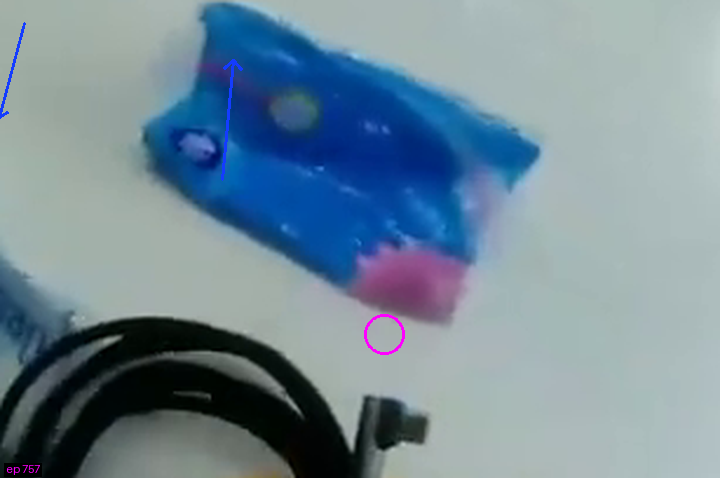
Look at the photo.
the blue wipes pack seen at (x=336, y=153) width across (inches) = 2.9
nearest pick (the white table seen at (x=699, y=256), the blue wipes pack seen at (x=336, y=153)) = blue wipes pack
